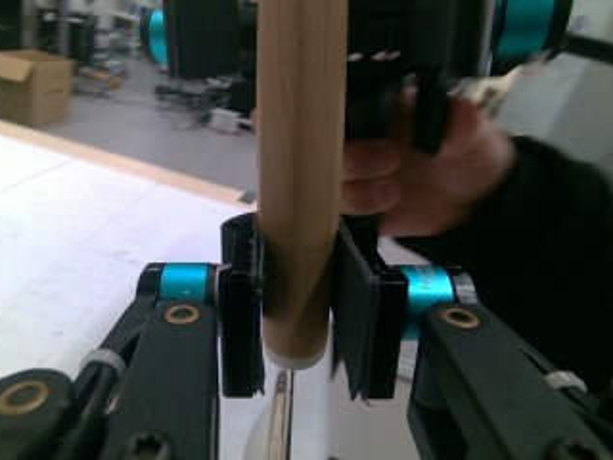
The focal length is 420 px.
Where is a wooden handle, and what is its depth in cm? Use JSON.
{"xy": [301, 23], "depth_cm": 7.7}
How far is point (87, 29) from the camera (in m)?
3.454
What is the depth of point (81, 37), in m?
3.443
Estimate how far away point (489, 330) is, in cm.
6.9
